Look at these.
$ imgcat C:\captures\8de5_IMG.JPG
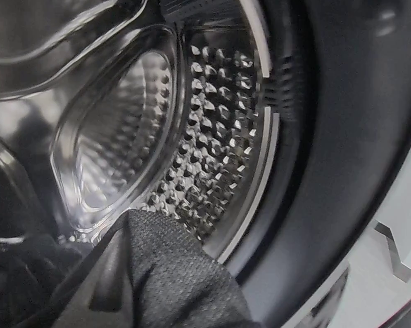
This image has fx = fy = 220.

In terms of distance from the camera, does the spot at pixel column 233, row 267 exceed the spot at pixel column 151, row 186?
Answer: no
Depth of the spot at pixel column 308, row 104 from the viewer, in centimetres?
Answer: 11.5 cm
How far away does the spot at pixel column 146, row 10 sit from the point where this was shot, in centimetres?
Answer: 24.6 cm
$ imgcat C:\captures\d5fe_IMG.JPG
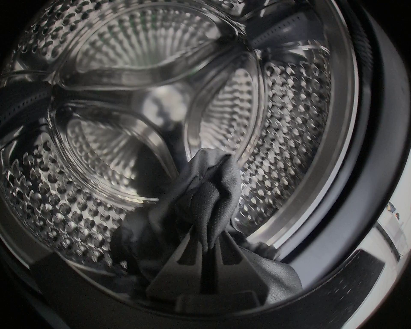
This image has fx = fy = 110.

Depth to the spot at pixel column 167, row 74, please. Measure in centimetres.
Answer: 14.7 cm
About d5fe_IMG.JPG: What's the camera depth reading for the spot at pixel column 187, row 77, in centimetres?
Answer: 16.4 cm
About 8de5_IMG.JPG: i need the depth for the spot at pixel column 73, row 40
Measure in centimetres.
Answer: 19.1 cm
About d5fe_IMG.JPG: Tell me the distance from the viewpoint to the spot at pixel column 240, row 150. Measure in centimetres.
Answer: 32.0 cm
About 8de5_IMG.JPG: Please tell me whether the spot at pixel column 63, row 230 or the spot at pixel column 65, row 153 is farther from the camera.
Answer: the spot at pixel column 63, row 230
